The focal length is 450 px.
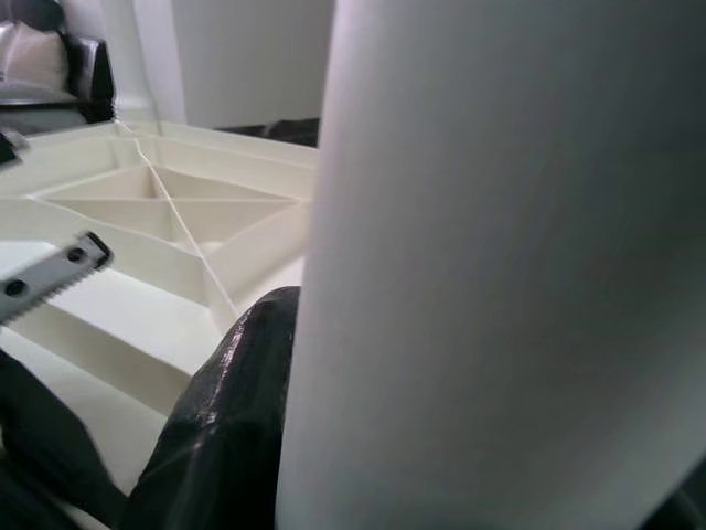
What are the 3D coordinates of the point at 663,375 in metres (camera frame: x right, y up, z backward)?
(0.033, -0.012, -0.046)

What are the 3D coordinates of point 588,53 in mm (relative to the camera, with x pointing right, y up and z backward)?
(20, 17, -36)

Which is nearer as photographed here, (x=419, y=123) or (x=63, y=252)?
(x=419, y=123)

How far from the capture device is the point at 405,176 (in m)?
0.043

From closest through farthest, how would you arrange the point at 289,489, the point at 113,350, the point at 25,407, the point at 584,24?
the point at 584,24 → the point at 289,489 → the point at 25,407 → the point at 113,350

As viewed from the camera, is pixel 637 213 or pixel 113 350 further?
pixel 113 350

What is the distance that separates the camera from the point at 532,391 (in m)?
0.048

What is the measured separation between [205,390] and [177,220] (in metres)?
0.264

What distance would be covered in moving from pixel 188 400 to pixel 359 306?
0.032 meters

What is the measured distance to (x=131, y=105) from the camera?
0.495 metres

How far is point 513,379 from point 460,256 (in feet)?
0.050

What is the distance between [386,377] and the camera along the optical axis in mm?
51

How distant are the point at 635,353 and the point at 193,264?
0.238m

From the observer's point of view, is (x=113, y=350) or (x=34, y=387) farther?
(x=113, y=350)

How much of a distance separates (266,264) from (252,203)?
0.148 ft

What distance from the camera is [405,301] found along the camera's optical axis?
0.155 ft

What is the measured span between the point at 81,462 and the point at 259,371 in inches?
4.01

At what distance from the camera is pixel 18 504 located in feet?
0.401

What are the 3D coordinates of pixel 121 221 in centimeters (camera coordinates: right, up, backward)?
(-15.9, 2.7, -31.1)

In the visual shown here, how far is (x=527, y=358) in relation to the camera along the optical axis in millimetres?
46

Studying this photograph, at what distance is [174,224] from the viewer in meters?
0.312

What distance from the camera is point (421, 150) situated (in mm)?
42

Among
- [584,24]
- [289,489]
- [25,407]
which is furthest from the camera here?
[25,407]
